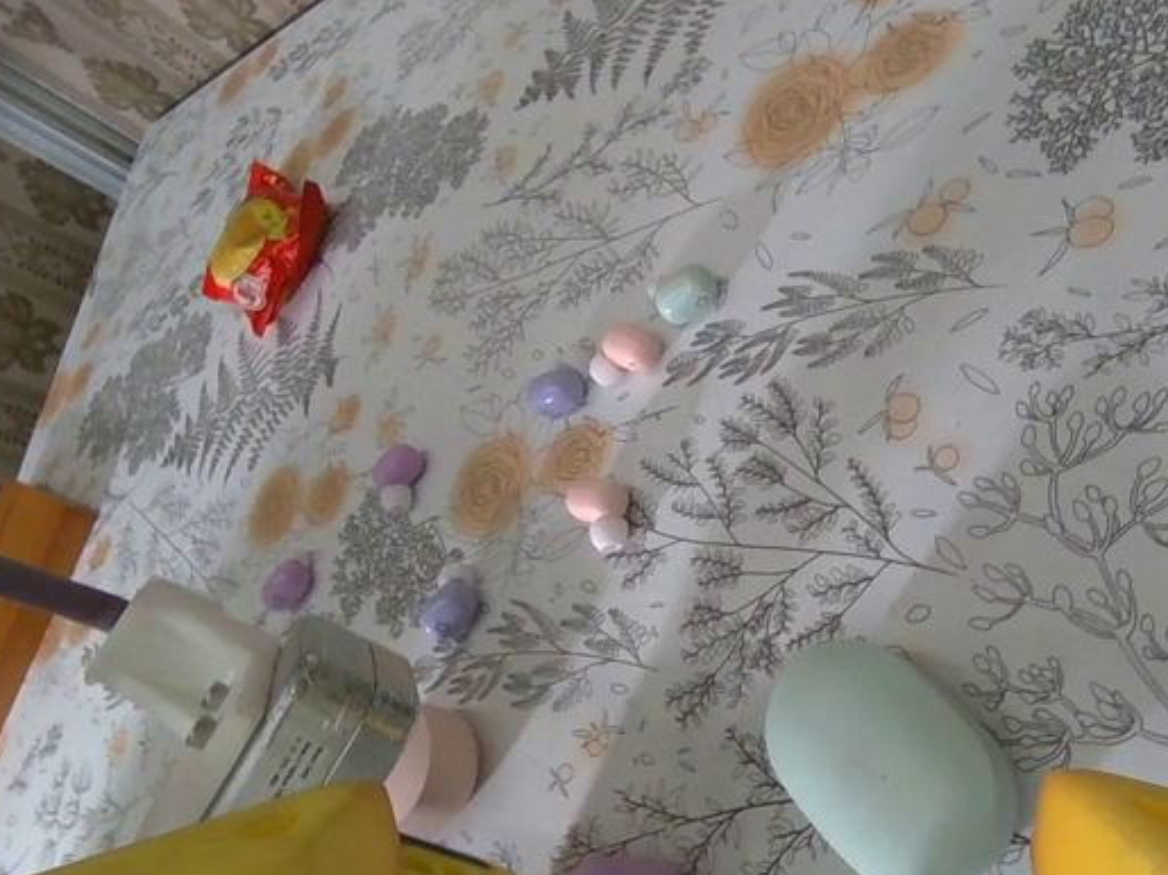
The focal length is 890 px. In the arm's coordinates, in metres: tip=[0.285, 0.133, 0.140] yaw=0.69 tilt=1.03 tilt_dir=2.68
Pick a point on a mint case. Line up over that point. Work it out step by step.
Mint case: pixel (892, 765)
Going straight down, the gripper lands at: (1021, 860)
Gap right in the picture ≈ -0.021 m
Gap up in the picture ≈ 0.020 m
Picture right, in the arm's axes = (cos(yaw), sin(yaw)) = (cos(0.69), sin(0.69)) = (0.771, 0.637)
Picture up, in the arm's axes = (-sin(yaw), cos(yaw)) = (-0.637, 0.771)
Move = gap right * picture right + gap up * picture up = -0.021 * (0.771, 0.637) + 0.020 * (-0.637, 0.771) = (-0.029, 0.002) m
Target = tip + move = (0.285, 0.133) + (-0.029, 0.002) = (0.256, 0.135) m
Length of the move = sqrt((-0.029)^2 + 0.002^2) = 0.029 m
Lined up before moving (within 0.02 m)? 0.029 >= 0.02, so no
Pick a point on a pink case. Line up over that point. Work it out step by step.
Pink case: pixel (438, 765)
Going straight down, the gripper lands at: (1021, 860)
Gap right in the picture ≈ -0.170 m
Gap up in the picture ≈ 0.035 m
Picture right, in the arm's axes = (cos(yaw), sin(yaw)) = (cos(0.69), sin(0.69)) = (0.771, 0.637)
Picture up, in the arm's axes = (-sin(yaw), cos(yaw)) = (-0.637, 0.771)
Move = gap right * picture right + gap up * picture up = -0.170 * (0.771, 0.637) + 0.035 * (-0.637, 0.771) = (-0.153, -0.081) m
Target = tip + move = (0.285, 0.133) + (-0.153, -0.081) = (0.132, 0.052) m
Length of the move = sqrt((-0.153)^2 + (-0.081)^2) = 0.173 m
Lined up before moving (within 0.02 m)? 0.173 >= 0.02, so no
